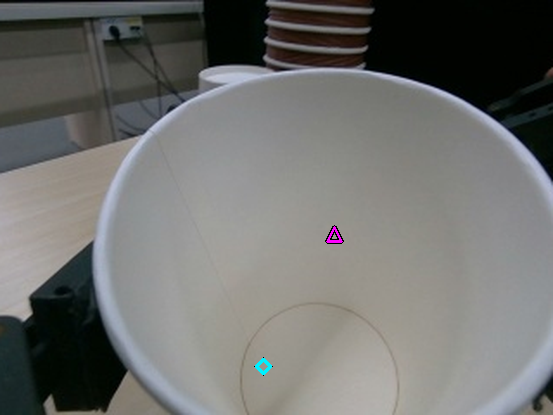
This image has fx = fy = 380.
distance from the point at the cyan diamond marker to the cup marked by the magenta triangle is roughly 0.054 meters
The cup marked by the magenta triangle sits 0.123 meters from the camera.
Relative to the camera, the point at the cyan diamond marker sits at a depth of 0.133 meters.
